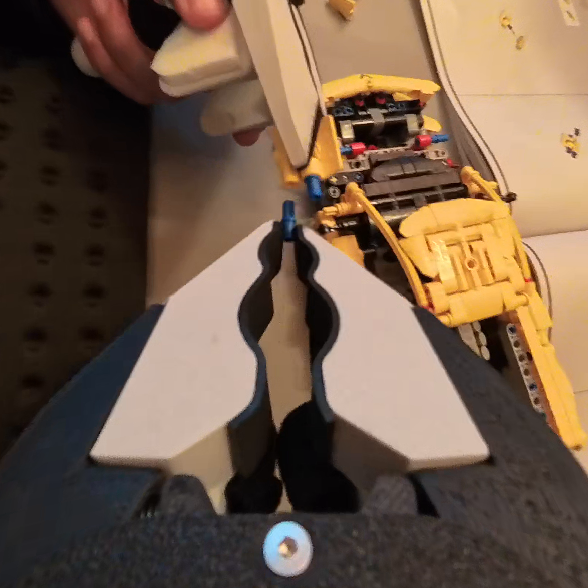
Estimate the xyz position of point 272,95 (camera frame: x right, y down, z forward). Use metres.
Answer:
(-0.007, -0.069, 0.135)

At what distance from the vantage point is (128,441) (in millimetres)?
68

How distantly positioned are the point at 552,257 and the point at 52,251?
29.4 cm

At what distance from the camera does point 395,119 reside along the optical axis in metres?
0.26

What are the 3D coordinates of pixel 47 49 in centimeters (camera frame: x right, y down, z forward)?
(-13.8, -13.8, 21.8)

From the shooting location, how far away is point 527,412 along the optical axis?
0.07 meters

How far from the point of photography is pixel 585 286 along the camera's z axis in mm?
258

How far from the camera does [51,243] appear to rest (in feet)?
0.67

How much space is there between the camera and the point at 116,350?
84mm

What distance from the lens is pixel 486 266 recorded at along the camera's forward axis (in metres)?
0.21

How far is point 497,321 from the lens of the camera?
0.801 feet

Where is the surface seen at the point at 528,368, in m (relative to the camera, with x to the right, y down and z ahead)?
(0.133, 0.041, 0.231)

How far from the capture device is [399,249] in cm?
20.1
